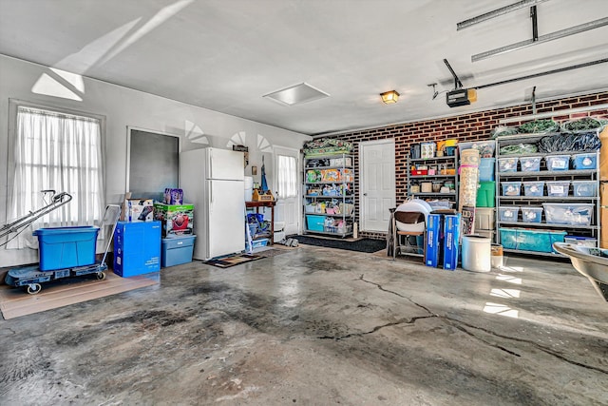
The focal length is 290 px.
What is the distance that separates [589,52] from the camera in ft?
11.4

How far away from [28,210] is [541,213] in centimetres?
758

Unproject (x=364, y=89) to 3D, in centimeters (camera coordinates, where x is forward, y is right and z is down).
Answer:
(466, 98, -184)

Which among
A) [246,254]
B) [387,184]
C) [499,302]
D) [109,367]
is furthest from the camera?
[387,184]

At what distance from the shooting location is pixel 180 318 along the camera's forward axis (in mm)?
2598

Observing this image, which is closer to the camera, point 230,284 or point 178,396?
point 178,396

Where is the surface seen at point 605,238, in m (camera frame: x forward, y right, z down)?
(3.90, 4.11, 0.48)

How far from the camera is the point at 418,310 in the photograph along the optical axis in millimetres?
2738

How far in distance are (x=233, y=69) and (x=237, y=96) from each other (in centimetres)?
107

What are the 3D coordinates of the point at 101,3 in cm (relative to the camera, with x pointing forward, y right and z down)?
(253, -179, -176)

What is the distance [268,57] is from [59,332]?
347cm

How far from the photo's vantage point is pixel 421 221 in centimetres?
468

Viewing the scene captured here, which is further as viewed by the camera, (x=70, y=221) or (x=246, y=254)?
(x=246, y=254)

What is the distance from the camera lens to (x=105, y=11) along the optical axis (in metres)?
2.65

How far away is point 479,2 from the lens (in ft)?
8.29

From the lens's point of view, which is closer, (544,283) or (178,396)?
(178,396)

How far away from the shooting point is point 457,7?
8.49ft

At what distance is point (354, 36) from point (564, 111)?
14.4ft

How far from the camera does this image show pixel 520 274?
13.0ft

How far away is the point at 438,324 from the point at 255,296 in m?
1.83

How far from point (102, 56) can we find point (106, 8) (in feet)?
3.75

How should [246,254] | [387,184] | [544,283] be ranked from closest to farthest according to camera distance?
[544,283]
[246,254]
[387,184]

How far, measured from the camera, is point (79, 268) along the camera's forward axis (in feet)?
11.7
